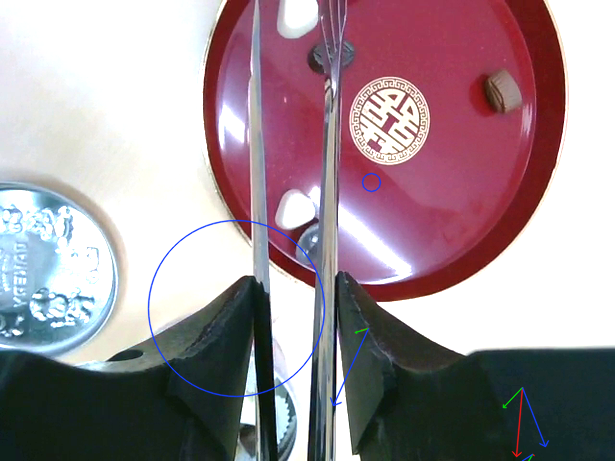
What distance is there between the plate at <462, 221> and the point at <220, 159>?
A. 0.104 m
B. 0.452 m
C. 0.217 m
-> C.
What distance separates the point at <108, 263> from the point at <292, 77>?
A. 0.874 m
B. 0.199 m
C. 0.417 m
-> B.
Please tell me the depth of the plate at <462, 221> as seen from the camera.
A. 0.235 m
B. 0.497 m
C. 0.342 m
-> C.
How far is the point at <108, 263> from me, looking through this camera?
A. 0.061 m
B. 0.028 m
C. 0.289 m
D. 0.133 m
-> C.
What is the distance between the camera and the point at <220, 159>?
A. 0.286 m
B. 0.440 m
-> A.
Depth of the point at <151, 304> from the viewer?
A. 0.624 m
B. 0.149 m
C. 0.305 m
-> C.
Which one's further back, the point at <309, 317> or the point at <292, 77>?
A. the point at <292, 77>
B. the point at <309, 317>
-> B.
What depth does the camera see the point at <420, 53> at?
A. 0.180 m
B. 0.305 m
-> B.
